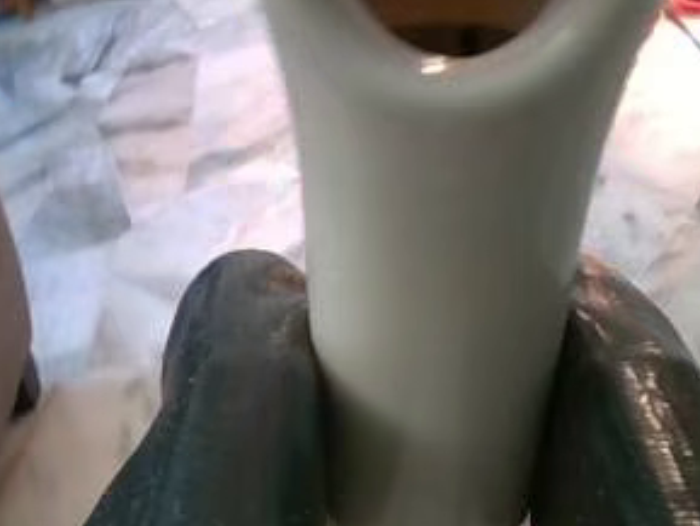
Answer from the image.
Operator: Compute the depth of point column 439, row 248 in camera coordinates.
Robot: 6.7 cm.
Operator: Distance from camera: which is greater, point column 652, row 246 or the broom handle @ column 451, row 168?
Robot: Point column 652, row 246.
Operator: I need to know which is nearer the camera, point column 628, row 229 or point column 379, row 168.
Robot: Point column 379, row 168.
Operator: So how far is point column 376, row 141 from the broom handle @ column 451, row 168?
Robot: 0.5 cm.
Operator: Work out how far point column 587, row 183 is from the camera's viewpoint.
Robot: 7.1 cm.
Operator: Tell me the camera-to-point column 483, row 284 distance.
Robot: 6.9 cm.
